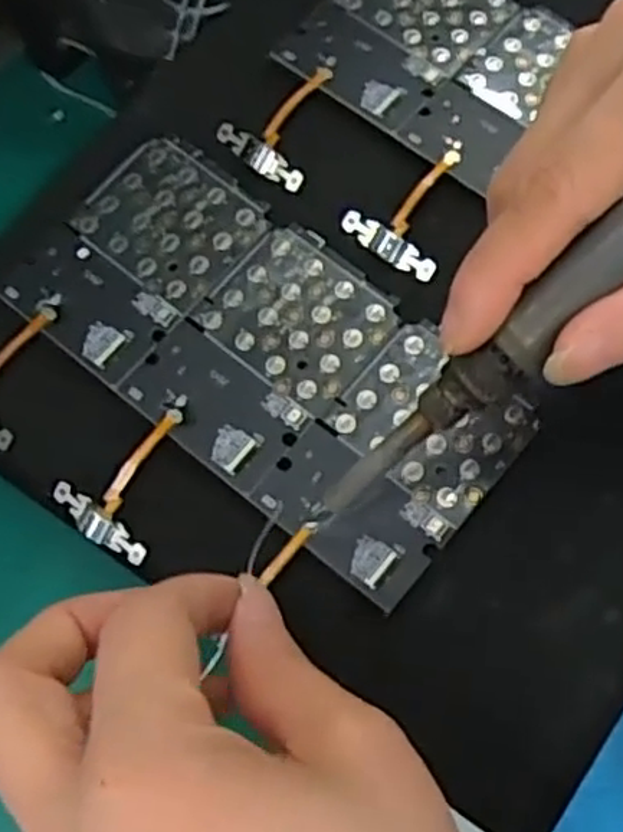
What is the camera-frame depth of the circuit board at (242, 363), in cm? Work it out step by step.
Edges: (349, 271), (185, 449)
Real size parallel to the image plane ≈ 7.6 cm
Size in the image = √((349 − 185)² + (449 − 271)²) = 242 px
Focal length ≈ 890 px
Depth = focal length × real size / size in the image = 890 × 7.6 / 242 = 28.0 cm
